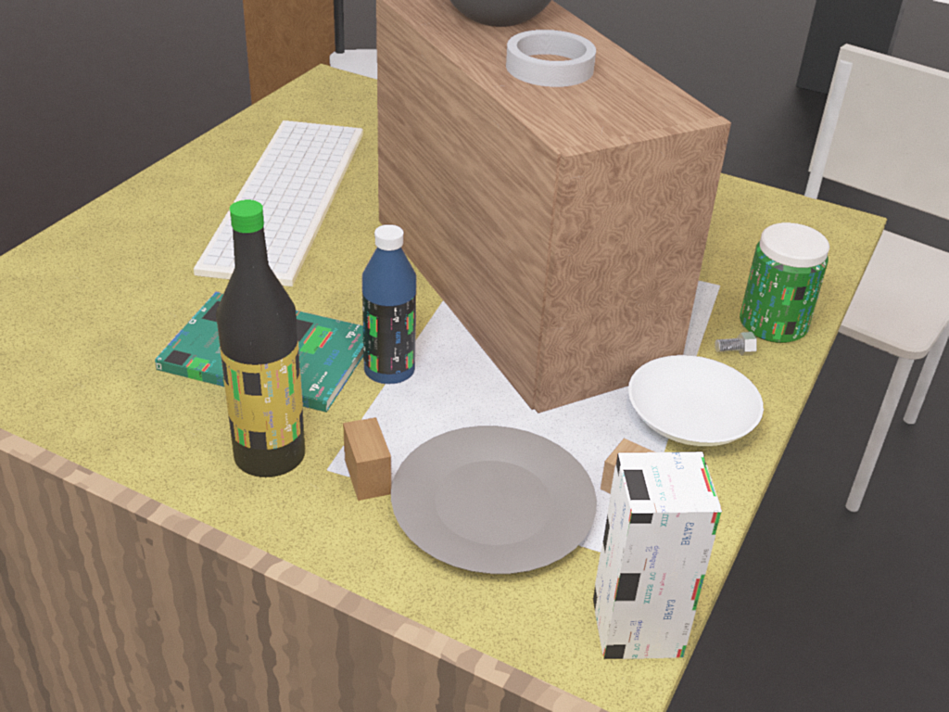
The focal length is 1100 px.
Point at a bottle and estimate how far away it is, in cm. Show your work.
Location: (259, 354)
Edges: (219, 341), (296, 335)
Size in pixels = √((296 - 219)² + (341 - 335)²) = 77 px
Physical size ≈ 7.3 cm
Depth = focal length · physical size / size in pixels = 1100 · 7.3 / 77 = 104.3 cm
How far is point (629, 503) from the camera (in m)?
0.875
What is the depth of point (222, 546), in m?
0.889
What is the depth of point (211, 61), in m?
4.196
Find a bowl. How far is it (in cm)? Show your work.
Location: (695, 400)
Edges: (629, 384), (760, 417)
Size in pixels = √((760 - 629)² + (417 - 384)²) = 135 px
Physical size ≈ 14.9 cm
Depth = focal length · physical size / size in pixels = 1100 · 14.9 / 135 = 121.4 cm
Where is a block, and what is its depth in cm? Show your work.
Location: (367, 458)
Edges: (360, 420), (376, 497)
Size in pixels = √((376 - 360)² + (497 - 420)²) = 79 px
Physical size ≈ 8.1 cm
Depth = focal length · physical size / size in pixels = 1100 · 8.1 / 79 = 112.8 cm
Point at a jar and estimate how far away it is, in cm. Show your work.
Location: (784, 283)
Edges: (770, 341), (799, 224)
Size in pixels = √((799 - 770)² + (341 - 224)²) = 121 px
Physical size ≈ 14.7 cm
Depth = focal length · physical size / size in pixels = 1100 · 14.7 / 121 = 133.6 cm
